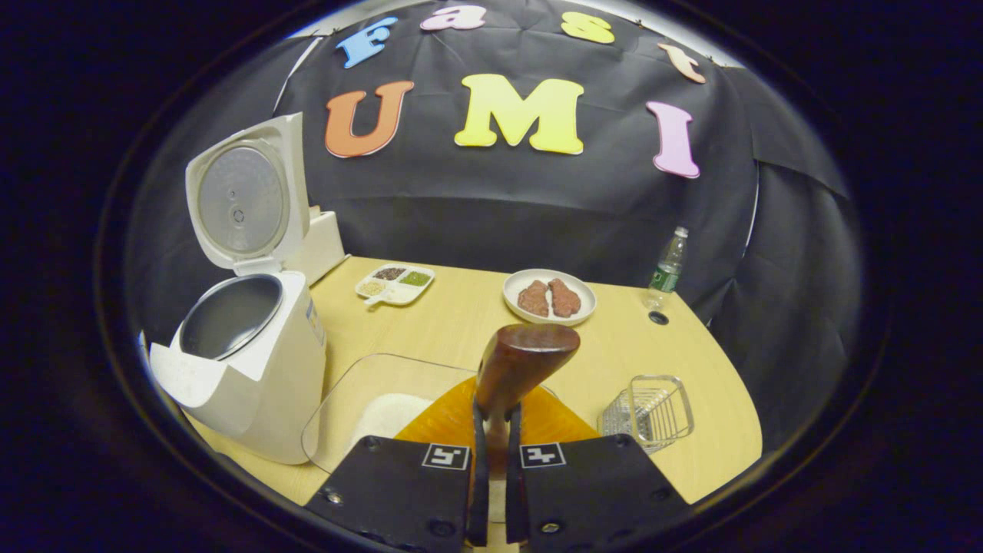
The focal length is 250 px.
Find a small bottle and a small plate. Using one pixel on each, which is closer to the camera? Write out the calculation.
Small bottle: pixel (673, 254), depth ≈ 43.7 cm
Small plate: pixel (520, 279), depth ≈ 57.9 cm
Comparison: 43.7 < 57.9
Closer: small bottle
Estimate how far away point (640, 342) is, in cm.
39.9
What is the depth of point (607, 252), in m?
0.673
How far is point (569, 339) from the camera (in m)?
0.080
